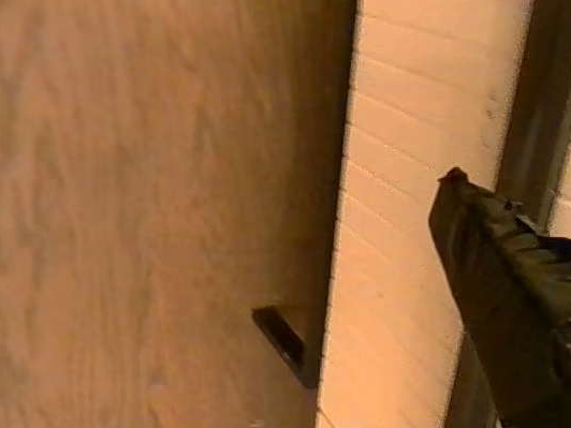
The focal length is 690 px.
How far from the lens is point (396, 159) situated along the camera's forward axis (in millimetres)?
395

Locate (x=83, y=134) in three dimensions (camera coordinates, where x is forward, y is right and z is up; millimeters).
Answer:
(480, -145, 57)

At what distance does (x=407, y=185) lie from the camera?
1.278 ft

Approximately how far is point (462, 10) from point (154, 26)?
22.3cm

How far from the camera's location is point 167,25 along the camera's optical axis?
0.48m

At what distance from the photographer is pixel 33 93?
1.479 feet

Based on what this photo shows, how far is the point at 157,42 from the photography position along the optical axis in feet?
1.57

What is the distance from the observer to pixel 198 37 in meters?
0.49

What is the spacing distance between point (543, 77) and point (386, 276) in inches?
6.50

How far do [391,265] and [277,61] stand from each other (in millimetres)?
197

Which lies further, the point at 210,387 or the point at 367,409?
the point at 210,387

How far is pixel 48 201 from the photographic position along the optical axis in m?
0.49

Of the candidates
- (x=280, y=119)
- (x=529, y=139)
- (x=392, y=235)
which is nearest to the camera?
(x=529, y=139)

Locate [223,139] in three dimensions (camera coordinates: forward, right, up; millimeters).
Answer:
(536, -49, 57)

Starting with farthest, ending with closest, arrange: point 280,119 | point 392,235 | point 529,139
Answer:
point 280,119, point 392,235, point 529,139

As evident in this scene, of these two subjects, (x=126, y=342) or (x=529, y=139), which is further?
(x=126, y=342)

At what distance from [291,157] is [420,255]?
20.5 centimetres

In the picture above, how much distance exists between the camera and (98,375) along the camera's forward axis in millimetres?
569

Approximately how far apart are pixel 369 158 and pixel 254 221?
0.591ft

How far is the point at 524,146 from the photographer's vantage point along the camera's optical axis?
0.970 feet

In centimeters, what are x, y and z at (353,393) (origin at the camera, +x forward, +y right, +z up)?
(47.1, 4.2, -11.8)

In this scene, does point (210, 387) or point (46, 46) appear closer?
point (46, 46)

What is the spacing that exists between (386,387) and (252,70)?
246 millimetres
